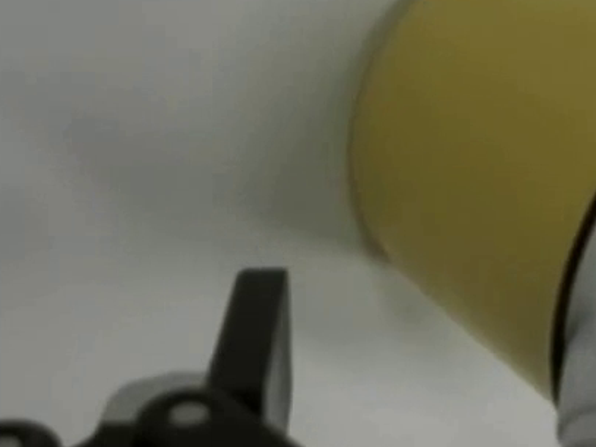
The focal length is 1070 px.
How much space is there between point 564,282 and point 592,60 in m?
0.039

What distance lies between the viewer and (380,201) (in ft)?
0.749

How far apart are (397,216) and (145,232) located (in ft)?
0.177

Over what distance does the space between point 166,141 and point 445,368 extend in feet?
0.357

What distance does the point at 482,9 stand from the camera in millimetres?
210

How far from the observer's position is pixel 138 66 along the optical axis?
0.215 metres

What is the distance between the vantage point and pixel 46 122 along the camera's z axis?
21.2cm

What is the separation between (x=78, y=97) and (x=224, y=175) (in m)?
0.037

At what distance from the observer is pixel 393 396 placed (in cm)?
28.5

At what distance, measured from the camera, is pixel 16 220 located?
0.719 feet

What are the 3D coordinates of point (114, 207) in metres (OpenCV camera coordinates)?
(-0.038, -0.003, 0.227)

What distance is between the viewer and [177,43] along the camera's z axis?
0.711 feet

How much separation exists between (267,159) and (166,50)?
35 mm

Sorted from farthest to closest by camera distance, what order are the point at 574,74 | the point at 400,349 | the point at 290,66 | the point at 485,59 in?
the point at 400,349 → the point at 290,66 → the point at 485,59 → the point at 574,74

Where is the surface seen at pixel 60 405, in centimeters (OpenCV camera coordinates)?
(-5.2, 4.0, 24.3)

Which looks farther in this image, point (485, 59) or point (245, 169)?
point (245, 169)

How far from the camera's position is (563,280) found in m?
0.167

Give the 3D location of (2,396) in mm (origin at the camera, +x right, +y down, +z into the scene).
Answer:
(-62, 36, 235)

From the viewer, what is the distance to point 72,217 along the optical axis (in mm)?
224

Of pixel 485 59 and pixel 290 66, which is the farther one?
pixel 290 66

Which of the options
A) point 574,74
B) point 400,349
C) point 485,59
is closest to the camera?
point 574,74

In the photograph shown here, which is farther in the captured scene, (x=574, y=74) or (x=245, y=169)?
(x=245, y=169)
